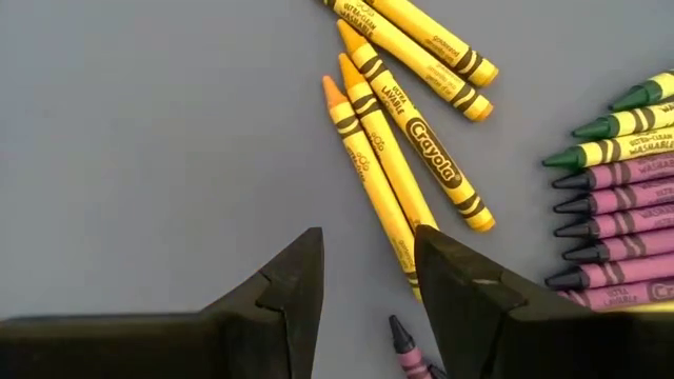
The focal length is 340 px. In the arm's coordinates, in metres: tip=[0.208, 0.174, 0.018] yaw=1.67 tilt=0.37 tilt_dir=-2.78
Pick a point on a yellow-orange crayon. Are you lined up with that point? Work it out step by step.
Yellow-orange crayon: at (395, 225)
Where the gripper would land: (369, 236)
Offset right in the picture ≈ 0.009 m
Offset up in the picture ≈ 0.004 m
Picture right, in the arm's axes = (cos(yaw), sin(yaw)) = (cos(1.67), sin(1.67)) = (-0.099, 0.995)
Picture up, in the arm's axes = (-sin(yaw), cos(yaw)) = (-0.995, -0.099)
Move = offset right × picture right + offset up × picture up = 0.009 × (-0.099, 0.995) + 0.004 × (-0.995, -0.099) = (-0.005, 0.009) m
New position = tip + move = (0.208, 0.174) + (-0.005, 0.009) = (0.203, 0.183) m
Length of the move = √((-0.005)² + 0.009²) = 0.010 m
Lined up (within 0.02 m)? 0.010 < 0.02, so yes
